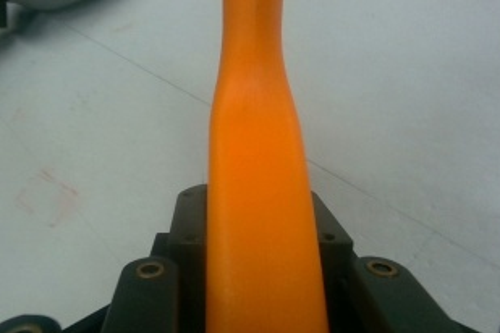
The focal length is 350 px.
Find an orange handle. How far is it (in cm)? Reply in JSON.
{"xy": [267, 319], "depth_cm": 6.7}
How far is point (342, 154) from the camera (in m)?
0.152
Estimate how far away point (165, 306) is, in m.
0.062
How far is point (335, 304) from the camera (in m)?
0.079
